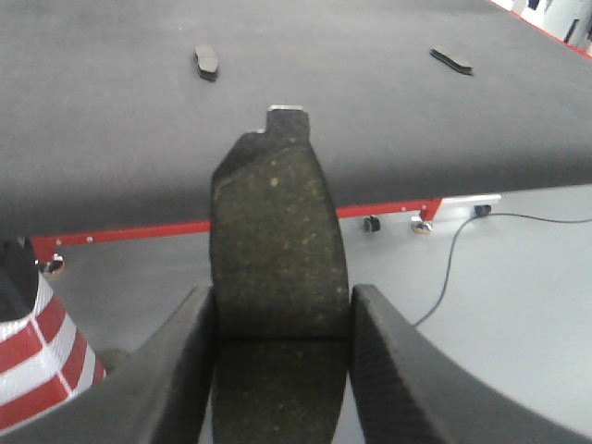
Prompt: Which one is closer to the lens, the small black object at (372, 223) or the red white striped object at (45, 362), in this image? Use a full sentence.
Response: Of the small black object at (372, 223) and the red white striped object at (45, 362), the one in front from the camera's view is the red white striped object.

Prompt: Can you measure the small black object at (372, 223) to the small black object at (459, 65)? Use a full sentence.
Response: Measured point to point, the small black object at (372, 223) and the small black object at (459, 65) are 88.0 centimetres apart.

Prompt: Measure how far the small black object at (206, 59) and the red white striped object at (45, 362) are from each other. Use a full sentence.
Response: The direct distance between the small black object at (206, 59) and the red white striped object at (45, 362) works out to 56.3 centimetres.

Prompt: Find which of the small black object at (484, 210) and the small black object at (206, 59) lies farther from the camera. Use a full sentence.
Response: Between the small black object at (484, 210) and the small black object at (206, 59), the object deeper in the scene is the small black object at (484, 210).

